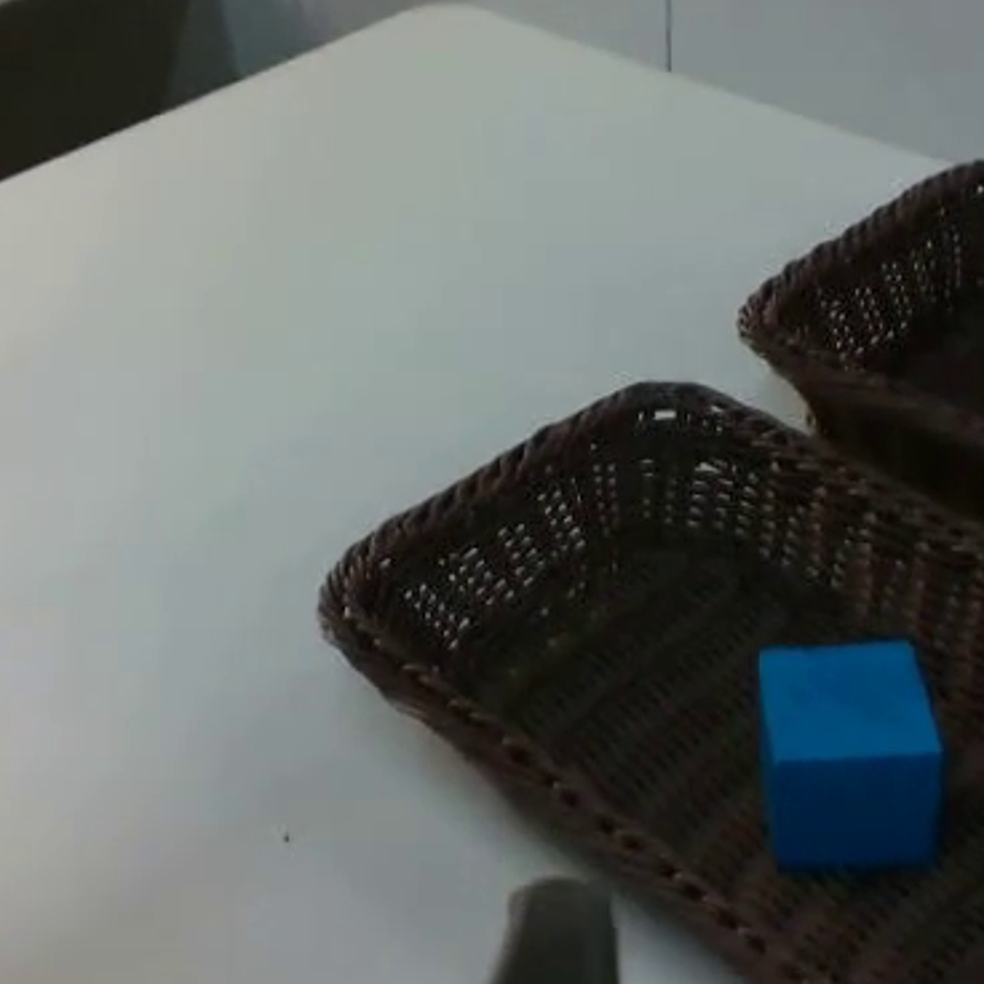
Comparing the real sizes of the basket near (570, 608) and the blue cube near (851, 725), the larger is the basket.
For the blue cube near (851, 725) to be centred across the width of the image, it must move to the left.
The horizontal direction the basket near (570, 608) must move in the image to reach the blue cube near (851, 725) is right.
